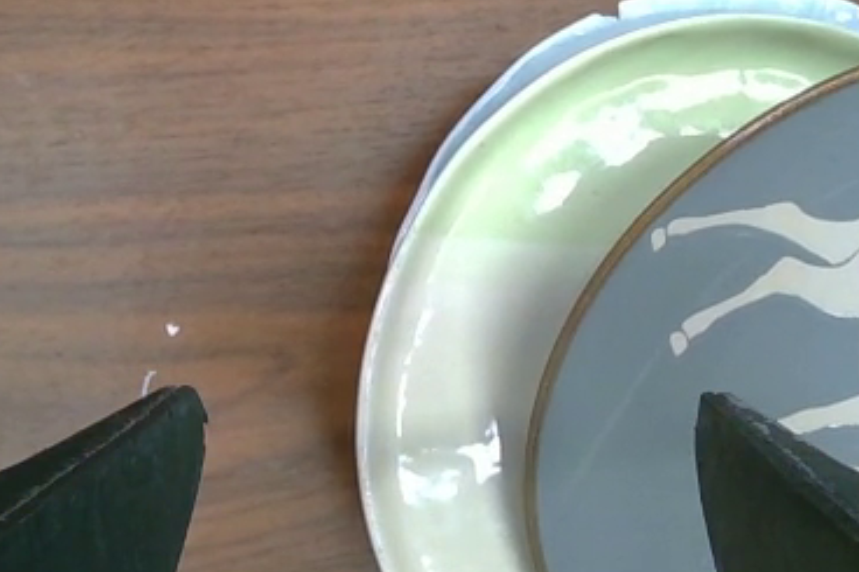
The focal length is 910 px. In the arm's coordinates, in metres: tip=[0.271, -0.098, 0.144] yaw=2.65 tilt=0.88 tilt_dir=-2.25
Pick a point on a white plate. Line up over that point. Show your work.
White plate: at (533, 199)
Going straight down, the gripper lands at: (392, 365)
Offset right in the picture ≈ 0.035 m
Offset up in the picture ≈ 0.041 m
Picture right, in the arm's axes = (cos(yaw), sin(yaw)) = (cos(2.65), sin(2.65)) = (-0.882, 0.472)
Picture up, in the arm's axes = (-sin(yaw), cos(yaw)) = (-0.472, -0.882)
Move = offset right · picture right + offset up · picture up = 0.035 · (-0.882, 0.472) + 0.041 · (-0.472, -0.882) = (-0.050, -0.020) m
Goal = tip + move = (0.271, -0.098) + (-0.050, -0.020) = (0.221, -0.118) m
Length of the move = √((-0.050)² + (-0.020)²) = 0.054 m
Lined up to begin with (within 0.02 m)? 0.054 ≥ 0.02, so no
